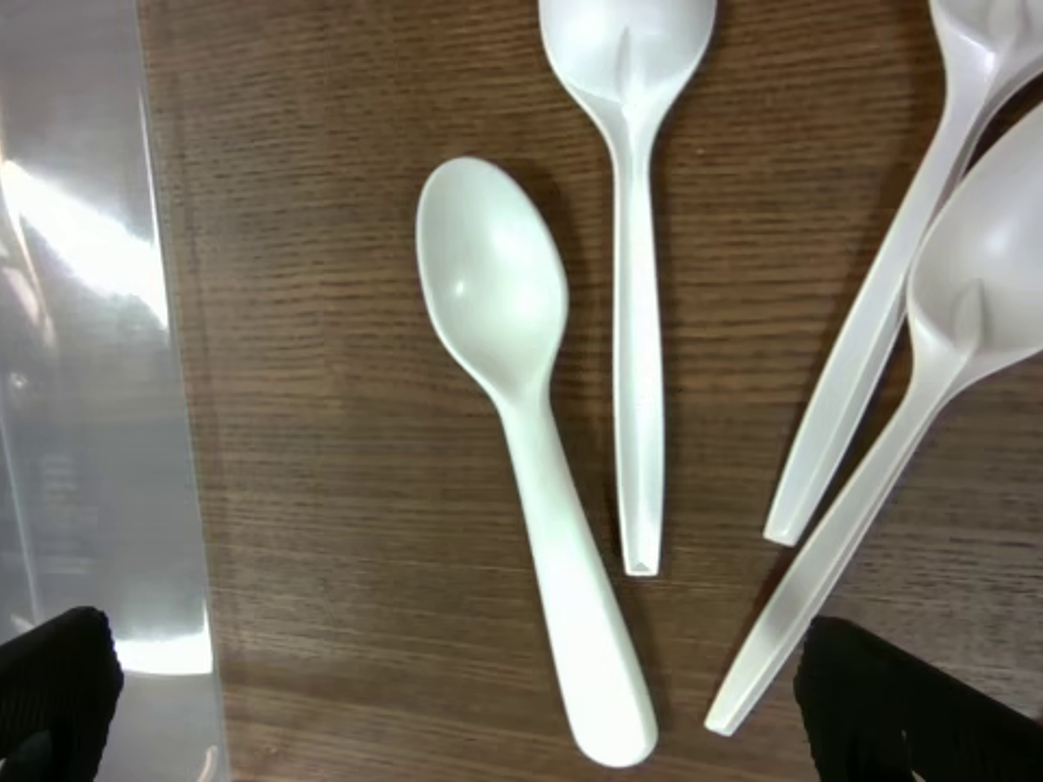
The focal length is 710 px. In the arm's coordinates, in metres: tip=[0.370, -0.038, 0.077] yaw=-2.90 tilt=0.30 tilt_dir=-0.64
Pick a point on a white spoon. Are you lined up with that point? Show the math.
White spoon: pixel (485, 246)
Where the gripper would land: (523, 463)
Offset right in the picture ~ -0.011 m
Offset up in the picture ~ 0.053 m
Picture right, in the arm's axes = (cos(yaw), sin(yaw)) = (cos(-2.90), sin(-2.90)) = (-0.971, -0.239)
Picture up, in the arm's axes = (-sin(yaw), cos(yaw)) = (0.239, -0.971)
Move = offset right * picture right + offset up * picture up = -0.011 * (-0.971, -0.239) + 0.053 * (0.239, -0.971) = (0.023, -0.049) m
Goal = tip + move = (0.370, -0.038) + (0.023, -0.049) = (0.393, -0.087) m
Length of the move = sqrt(0.023**2 + (-0.049)**2) = 0.054 m
Lined up (within 0.02 m)? 0.054 >= 0.02, so no
